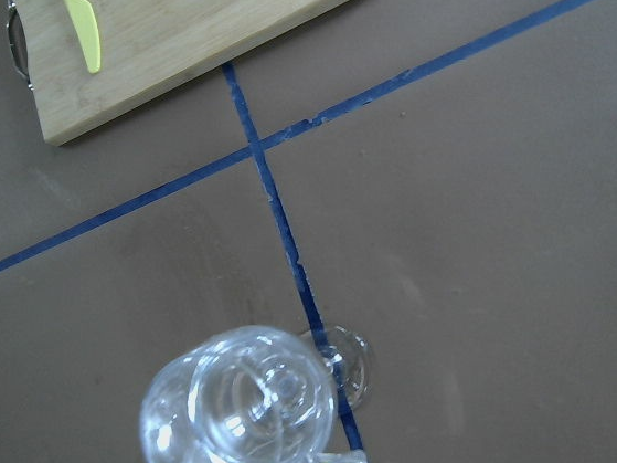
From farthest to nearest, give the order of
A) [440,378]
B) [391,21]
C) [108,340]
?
1. [108,340]
2. [391,21]
3. [440,378]

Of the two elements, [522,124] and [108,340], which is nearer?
[522,124]

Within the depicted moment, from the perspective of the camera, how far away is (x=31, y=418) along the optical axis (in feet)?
1.506

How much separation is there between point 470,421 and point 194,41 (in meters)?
0.372

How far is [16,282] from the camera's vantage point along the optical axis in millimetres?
483

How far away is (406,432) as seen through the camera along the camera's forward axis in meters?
0.367

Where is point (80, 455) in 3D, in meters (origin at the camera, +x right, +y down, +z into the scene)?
(-0.201, 0.198, 0.440)

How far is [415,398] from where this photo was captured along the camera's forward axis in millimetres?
369

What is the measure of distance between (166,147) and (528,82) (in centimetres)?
29.7

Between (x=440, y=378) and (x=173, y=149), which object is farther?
(x=173, y=149)

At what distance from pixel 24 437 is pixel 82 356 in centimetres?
9.7

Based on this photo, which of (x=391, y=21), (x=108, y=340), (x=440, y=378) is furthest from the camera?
(x=108, y=340)

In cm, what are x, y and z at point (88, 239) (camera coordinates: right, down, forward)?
(-20.2, 0.7, 46.5)

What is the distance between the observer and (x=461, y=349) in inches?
14.33

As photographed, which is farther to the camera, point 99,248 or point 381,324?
point 99,248

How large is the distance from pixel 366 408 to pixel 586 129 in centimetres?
25.1

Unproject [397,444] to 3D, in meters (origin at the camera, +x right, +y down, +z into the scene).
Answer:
(0.064, 0.154, 0.368)

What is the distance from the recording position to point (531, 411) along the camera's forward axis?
1.138 feet

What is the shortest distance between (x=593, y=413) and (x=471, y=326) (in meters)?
0.092

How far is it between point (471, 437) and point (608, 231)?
168mm

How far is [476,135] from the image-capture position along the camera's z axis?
1.246 feet

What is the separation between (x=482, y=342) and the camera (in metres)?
0.361

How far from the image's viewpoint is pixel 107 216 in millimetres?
462
